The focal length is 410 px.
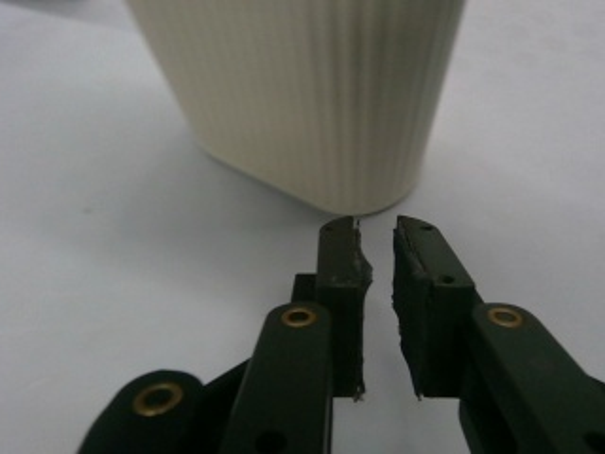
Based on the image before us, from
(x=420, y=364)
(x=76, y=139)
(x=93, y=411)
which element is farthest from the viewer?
(x=76, y=139)

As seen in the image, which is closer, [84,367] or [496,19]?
[84,367]

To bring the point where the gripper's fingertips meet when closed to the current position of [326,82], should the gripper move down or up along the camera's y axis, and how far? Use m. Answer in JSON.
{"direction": "up", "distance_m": 0.041}

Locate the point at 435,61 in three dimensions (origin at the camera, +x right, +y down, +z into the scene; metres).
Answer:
(0.033, -0.041, 0.100)

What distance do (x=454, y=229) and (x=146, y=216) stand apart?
114 mm

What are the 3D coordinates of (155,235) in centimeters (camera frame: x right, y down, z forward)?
(-5.3, 0.3, 15.7)

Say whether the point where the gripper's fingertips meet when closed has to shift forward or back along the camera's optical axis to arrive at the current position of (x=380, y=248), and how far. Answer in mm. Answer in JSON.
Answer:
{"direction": "forward", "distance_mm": 33}

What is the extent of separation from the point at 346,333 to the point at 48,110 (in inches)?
7.14

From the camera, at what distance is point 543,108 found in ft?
0.532

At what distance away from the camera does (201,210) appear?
6.26 inches

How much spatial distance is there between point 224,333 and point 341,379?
0.070m

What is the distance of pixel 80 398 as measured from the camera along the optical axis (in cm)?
13.4

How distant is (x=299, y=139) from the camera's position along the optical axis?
123mm

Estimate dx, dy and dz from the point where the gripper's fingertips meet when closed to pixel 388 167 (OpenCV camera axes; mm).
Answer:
(8, -25, 14)

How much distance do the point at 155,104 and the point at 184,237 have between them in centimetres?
6.8

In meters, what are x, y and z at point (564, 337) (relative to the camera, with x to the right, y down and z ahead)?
(0.083, 0.035, 0.123)

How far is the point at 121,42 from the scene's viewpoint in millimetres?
207

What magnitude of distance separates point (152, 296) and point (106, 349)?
2.1 centimetres

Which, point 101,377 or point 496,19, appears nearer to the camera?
point 101,377

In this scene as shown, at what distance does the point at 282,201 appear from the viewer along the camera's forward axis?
0.157 meters

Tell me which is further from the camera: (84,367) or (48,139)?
(48,139)

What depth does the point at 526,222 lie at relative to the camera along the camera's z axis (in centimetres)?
14.1

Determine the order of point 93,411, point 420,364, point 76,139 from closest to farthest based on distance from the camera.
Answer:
point 420,364, point 93,411, point 76,139

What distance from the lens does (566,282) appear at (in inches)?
5.13

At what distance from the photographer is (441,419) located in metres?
0.118

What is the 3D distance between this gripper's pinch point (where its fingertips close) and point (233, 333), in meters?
0.057
